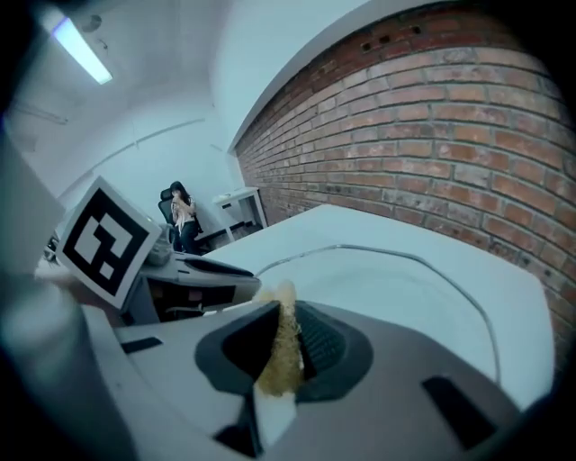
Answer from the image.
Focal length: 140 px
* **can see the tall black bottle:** No
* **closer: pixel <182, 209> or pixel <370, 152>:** Pixel <370, 152>
